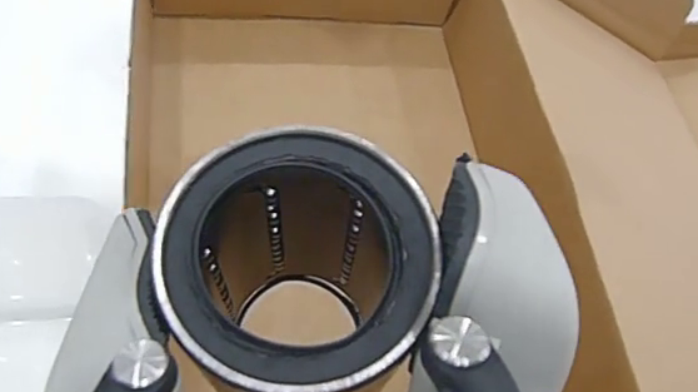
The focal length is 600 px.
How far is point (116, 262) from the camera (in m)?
0.11
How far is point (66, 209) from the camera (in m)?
0.22
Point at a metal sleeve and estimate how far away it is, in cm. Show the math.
Pixel: (292, 365)
Edges: (194, 361), (408, 173)
Span in pixels = sqrt((408 - 194)**2 + (361 - 173)**2) = 285 px
Real span ~ 5.1 cm
Depth = focal length * real span / span in pixels = 600 * 5.1 / 285 = 10.7 cm
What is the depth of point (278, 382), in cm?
9.9
